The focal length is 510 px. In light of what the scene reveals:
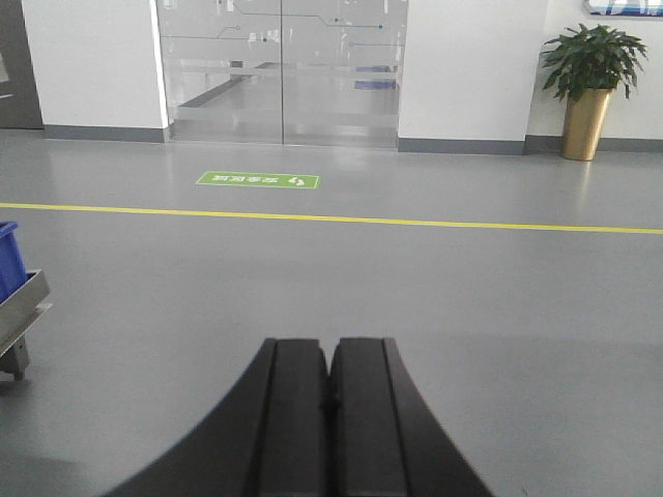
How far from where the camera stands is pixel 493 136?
12.421 ft

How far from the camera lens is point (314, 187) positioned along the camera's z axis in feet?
10.01

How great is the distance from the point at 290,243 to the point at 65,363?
3.464 ft

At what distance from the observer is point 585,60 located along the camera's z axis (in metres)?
3.43

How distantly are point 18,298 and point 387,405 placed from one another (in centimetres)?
136.5

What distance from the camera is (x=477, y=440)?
1281mm

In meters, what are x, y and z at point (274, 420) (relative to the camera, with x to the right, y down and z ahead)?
(-0.009, 0.041, 0.107)

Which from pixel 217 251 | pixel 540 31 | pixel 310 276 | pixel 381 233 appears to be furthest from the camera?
pixel 540 31

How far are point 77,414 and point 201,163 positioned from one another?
7.754ft

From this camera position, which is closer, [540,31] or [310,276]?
[310,276]

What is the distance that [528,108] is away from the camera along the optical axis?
3707mm

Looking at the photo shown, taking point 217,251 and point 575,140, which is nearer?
point 217,251

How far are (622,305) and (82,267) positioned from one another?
2.07 m

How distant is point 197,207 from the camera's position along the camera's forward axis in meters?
2.72

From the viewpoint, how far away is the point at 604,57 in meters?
3.35

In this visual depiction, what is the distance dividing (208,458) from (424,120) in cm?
385.9

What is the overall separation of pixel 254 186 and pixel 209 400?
1.81 metres

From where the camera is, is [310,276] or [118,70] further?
[118,70]

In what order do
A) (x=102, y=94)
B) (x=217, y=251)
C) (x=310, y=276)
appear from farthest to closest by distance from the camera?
1. (x=102, y=94)
2. (x=217, y=251)
3. (x=310, y=276)

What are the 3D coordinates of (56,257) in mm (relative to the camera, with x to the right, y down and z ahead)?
(-1100, 133, 2166)

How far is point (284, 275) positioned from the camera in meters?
2.04

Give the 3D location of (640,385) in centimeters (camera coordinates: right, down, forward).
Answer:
(92.3, 46.1, 148.4)

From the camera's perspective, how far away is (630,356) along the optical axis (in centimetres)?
161.0
